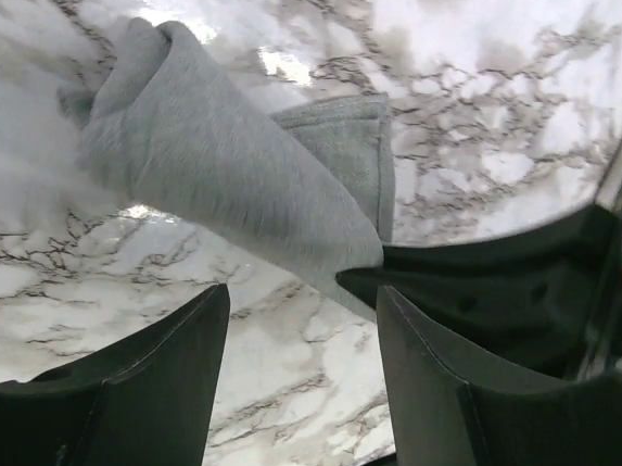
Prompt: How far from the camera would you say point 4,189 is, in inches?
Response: Approximately 5.9 inches.

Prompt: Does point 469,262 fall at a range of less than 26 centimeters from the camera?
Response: yes

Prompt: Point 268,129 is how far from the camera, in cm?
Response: Close to 17.4 centimeters.

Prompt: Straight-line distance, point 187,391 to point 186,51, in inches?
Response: roughly 4.6 inches

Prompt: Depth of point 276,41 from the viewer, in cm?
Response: 18.4 centimeters, roughly.

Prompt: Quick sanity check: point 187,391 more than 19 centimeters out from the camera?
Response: no

